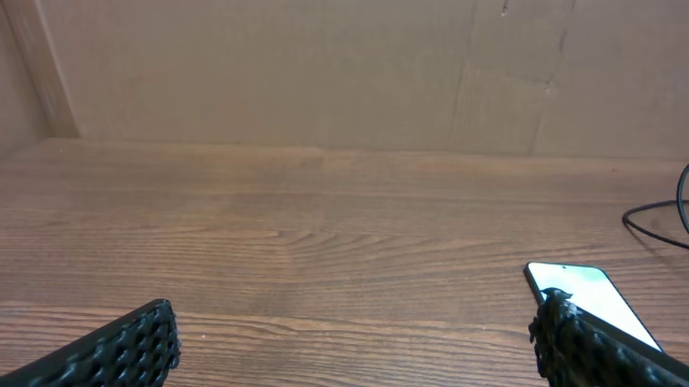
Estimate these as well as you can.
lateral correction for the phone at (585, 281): right
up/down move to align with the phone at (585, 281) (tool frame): 15.1 centimetres down
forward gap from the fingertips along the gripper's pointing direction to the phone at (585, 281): 19.3 centimetres
